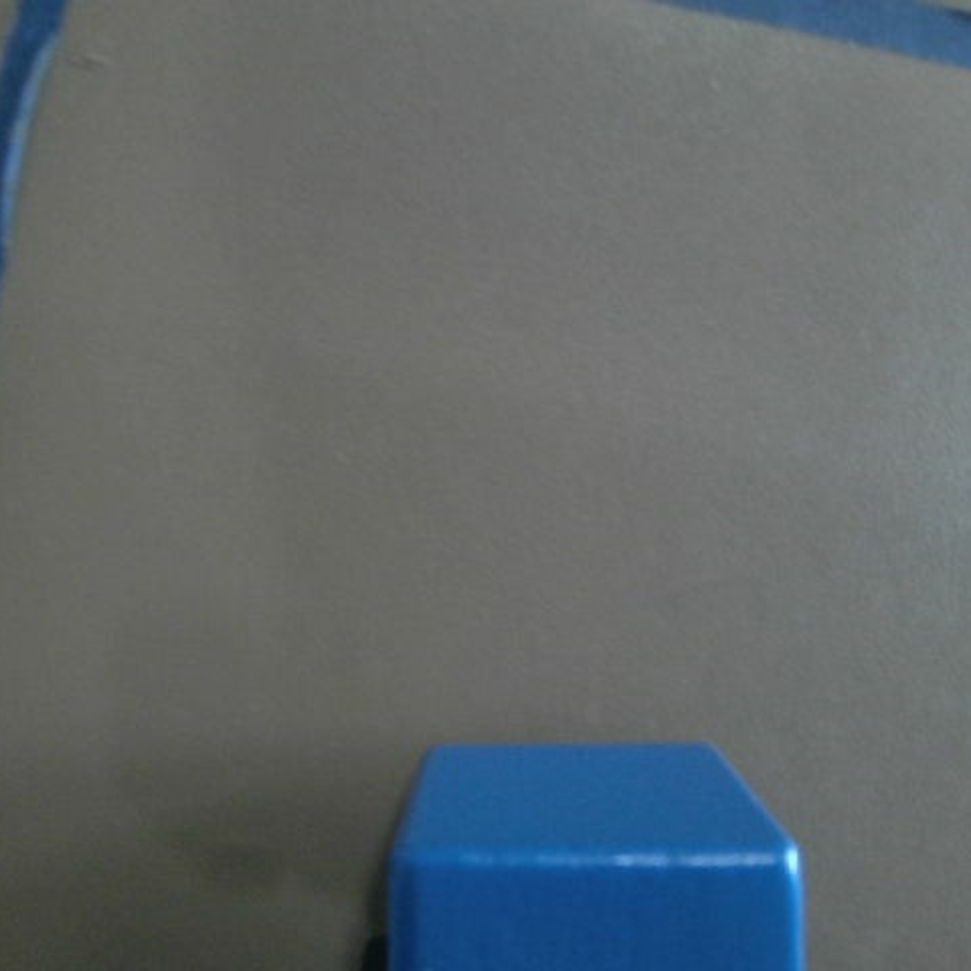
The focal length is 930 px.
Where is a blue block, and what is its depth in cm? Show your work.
Position in the image: (543, 858)
Endpoints: (391, 857), (798, 857)
Apparent size = 798 - 391 = 407 px
Actual size ≈ 4.8 cm
Distance from the camera = focal length · actual size / apparent size = 930 · 4.8 / 407 = 11.0 cm
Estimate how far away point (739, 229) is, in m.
0.169
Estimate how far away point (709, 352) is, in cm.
16.9
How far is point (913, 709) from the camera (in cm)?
16.8
